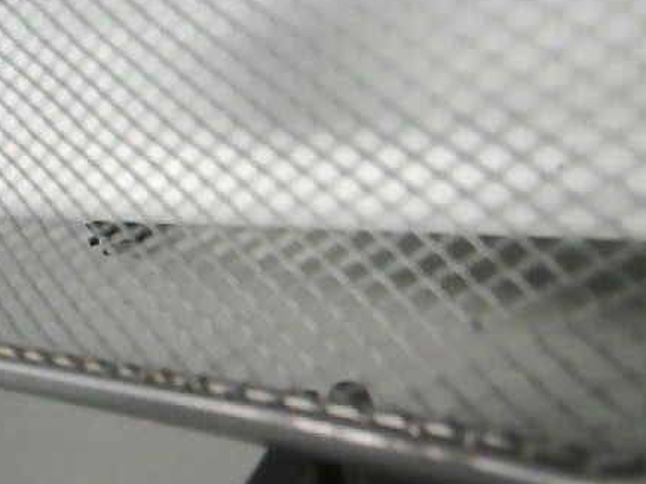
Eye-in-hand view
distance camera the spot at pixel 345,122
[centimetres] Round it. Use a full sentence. The distance from the camera to the spot at pixel 345,122 is 20 cm.
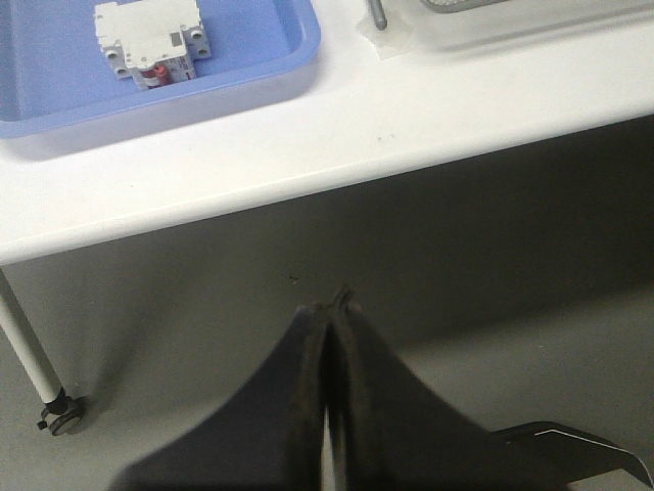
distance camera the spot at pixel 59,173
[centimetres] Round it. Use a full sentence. The distance from the camera to the spot at pixel 59,173 is 37 cm.
